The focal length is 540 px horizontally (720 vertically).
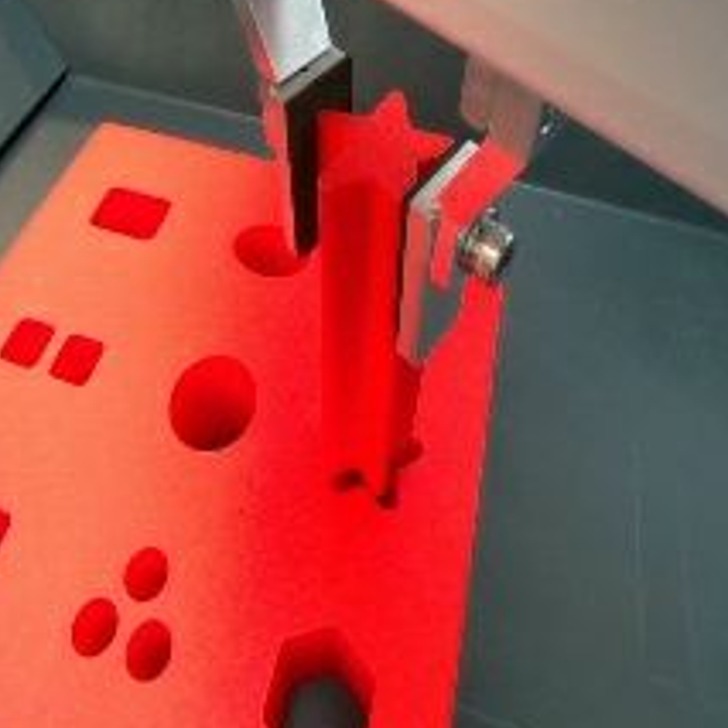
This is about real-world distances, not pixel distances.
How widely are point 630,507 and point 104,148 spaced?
30.3 cm

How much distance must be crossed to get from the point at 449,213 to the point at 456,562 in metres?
0.112

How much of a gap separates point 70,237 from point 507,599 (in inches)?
9.43

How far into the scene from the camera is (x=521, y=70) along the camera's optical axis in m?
0.073

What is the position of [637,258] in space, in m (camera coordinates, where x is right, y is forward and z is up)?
(0.168, 0.337, 0.049)

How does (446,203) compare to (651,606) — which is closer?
(446,203)

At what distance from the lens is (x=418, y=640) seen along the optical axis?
0.570 ft

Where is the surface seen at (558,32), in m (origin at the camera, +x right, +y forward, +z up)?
(0.024, 0.067, 0.031)

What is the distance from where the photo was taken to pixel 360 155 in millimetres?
124

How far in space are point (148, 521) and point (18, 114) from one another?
0.979 ft

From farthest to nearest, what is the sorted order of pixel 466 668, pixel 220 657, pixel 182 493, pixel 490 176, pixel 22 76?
pixel 22 76, pixel 466 668, pixel 182 493, pixel 220 657, pixel 490 176

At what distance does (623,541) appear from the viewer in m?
0.248

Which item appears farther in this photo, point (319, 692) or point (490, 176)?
point (319, 692)

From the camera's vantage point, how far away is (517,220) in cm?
34.7

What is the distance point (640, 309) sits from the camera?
0.317m

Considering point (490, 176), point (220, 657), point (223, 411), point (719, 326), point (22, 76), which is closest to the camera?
point (490, 176)

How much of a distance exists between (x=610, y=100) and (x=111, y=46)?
40.9cm

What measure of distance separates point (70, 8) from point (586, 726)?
45.3 centimetres

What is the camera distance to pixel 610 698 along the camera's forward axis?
0.216 metres

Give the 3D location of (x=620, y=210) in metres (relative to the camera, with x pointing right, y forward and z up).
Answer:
(0.167, 0.356, 0.075)

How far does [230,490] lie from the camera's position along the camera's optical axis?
0.639 ft

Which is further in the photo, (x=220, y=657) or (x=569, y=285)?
(x=569, y=285)

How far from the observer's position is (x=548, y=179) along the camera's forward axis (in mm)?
358
